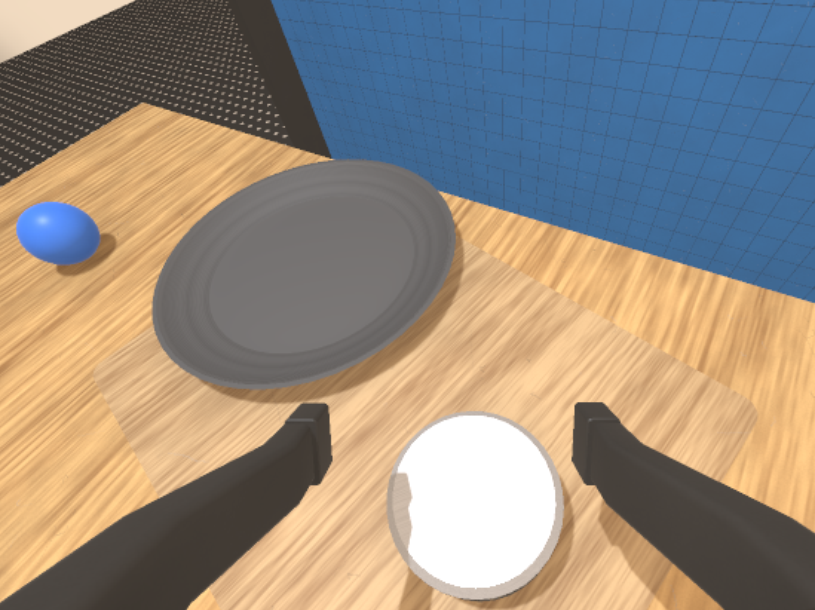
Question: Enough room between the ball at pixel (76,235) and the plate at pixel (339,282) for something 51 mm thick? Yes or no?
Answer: Yes.

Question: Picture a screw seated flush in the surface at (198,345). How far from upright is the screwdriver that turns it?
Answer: 24 deg.

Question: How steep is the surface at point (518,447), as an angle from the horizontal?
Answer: 0 deg.

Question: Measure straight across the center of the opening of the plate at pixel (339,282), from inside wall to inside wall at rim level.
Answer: 237 mm.

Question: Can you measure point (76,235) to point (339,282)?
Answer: 252 mm.

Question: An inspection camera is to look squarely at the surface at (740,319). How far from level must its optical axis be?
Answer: 90 deg.

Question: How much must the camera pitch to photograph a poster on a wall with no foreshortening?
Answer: 51 deg.

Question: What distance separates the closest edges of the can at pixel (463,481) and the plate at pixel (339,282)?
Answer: 65 mm.

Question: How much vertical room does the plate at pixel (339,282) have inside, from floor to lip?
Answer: 15 mm.

